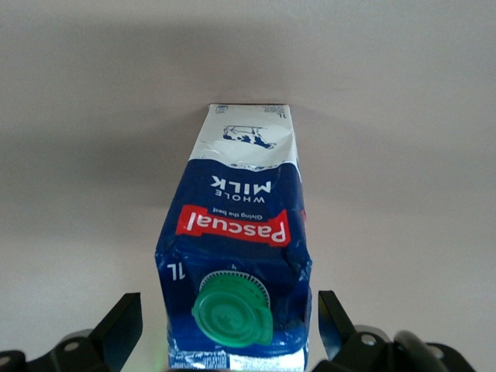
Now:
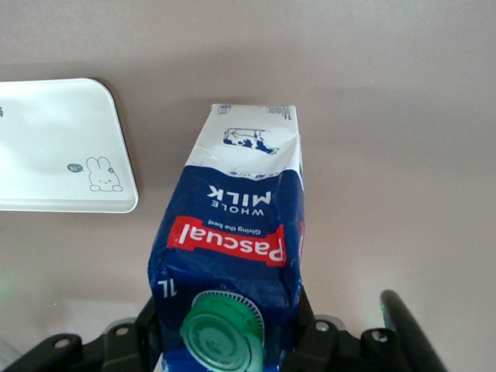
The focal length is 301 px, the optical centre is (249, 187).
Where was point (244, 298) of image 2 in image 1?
moved
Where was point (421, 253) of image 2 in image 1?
hidden
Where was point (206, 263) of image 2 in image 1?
moved
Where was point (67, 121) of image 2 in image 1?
out of view
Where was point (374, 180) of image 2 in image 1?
hidden
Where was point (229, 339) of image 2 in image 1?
moved
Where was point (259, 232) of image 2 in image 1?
moved
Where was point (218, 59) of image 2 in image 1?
out of view
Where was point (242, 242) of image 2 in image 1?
moved
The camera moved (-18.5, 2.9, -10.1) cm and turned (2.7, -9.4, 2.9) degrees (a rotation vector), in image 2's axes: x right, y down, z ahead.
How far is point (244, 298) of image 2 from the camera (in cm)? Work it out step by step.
In image 1: it moved, so can't triangulate
Estimated depth ≈ 11.3 cm
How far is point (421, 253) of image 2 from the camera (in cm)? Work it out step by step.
In image 1: hidden, so can't triangulate
Estimated depth ≈ 48.3 cm
